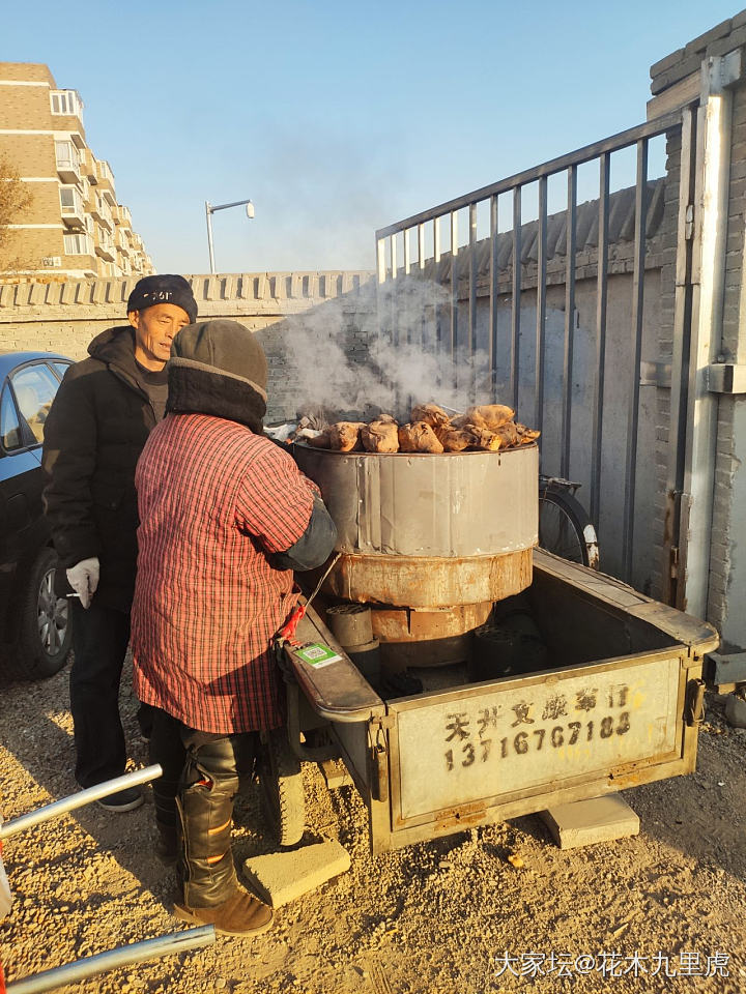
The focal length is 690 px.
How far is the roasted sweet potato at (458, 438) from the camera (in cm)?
321.2
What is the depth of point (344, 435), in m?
3.26
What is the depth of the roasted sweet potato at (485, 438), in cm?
321.3
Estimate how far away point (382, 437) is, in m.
3.18
